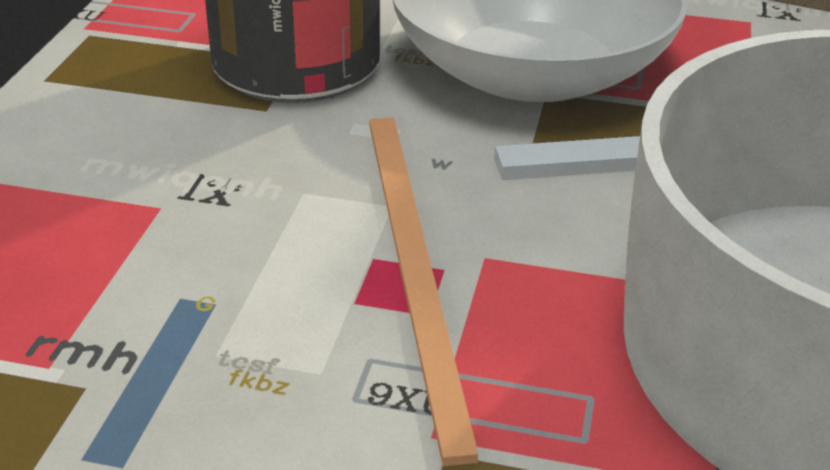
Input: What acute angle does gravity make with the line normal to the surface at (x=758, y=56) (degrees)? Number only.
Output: 90
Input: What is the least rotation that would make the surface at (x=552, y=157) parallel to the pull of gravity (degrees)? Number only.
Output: 90
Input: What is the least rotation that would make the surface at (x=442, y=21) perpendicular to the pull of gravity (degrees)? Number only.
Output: 41
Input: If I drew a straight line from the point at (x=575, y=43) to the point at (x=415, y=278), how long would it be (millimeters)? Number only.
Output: 167
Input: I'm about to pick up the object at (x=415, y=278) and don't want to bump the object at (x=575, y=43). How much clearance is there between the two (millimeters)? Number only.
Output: 26
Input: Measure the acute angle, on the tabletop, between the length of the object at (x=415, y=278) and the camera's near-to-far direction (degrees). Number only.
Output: 9
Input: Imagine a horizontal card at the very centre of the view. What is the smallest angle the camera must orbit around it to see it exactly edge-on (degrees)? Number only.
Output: 37
